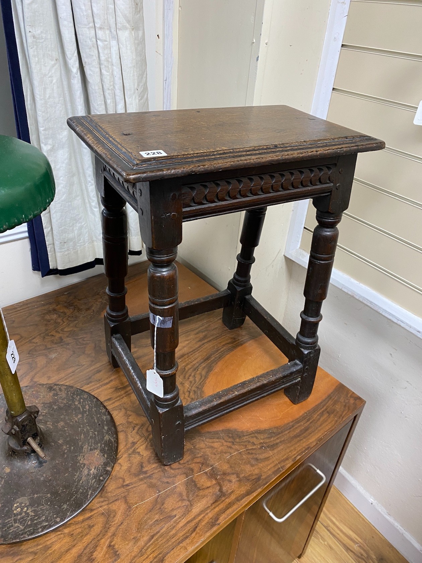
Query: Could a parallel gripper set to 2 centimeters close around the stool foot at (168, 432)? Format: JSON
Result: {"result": false}
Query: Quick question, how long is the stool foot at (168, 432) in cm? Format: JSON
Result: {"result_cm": 12.1}
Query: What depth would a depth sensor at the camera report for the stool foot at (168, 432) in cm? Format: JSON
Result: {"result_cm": 94.2}
